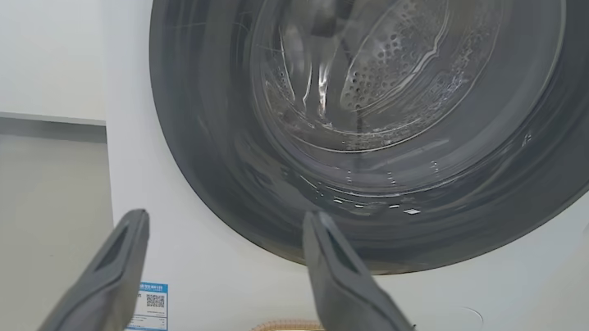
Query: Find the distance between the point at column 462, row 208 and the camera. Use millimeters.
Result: It's 471 millimeters away.
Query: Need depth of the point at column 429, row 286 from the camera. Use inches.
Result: That's 22.2 inches.
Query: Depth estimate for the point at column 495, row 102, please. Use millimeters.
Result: Estimated at 463 millimeters.
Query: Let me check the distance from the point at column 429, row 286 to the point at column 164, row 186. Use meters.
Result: It comes to 0.366 meters.
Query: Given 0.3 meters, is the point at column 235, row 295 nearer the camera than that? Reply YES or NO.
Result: NO.
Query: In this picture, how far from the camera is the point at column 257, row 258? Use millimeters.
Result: Roughly 507 millimeters.
